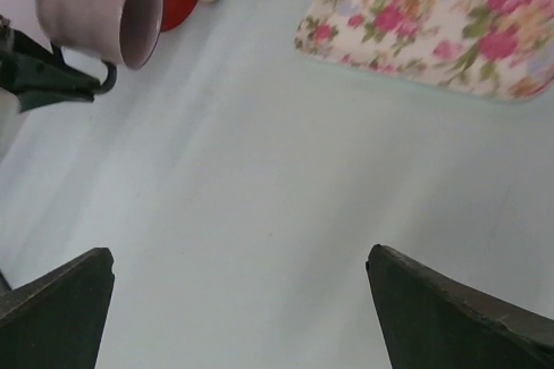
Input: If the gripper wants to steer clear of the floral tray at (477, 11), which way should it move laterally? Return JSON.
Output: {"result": "left"}
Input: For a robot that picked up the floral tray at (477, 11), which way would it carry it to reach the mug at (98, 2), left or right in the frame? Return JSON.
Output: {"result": "left"}
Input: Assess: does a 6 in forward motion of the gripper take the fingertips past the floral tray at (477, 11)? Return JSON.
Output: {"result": false}
